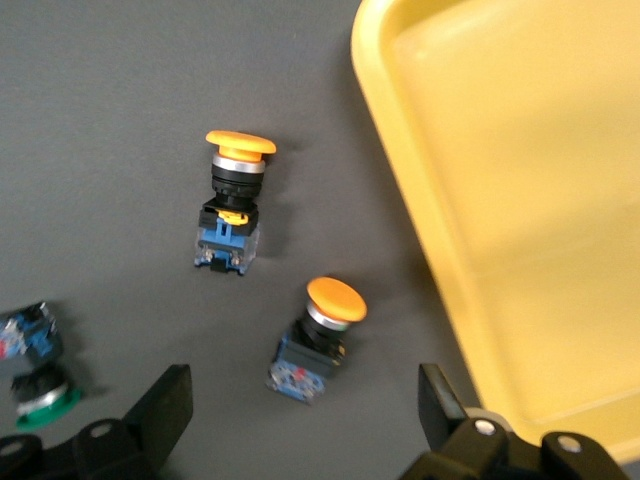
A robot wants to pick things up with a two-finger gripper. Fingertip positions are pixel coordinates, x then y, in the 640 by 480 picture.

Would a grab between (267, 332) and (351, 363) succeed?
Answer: Yes

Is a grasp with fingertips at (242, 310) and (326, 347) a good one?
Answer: No

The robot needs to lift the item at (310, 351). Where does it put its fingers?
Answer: [[274, 316], [357, 351]]

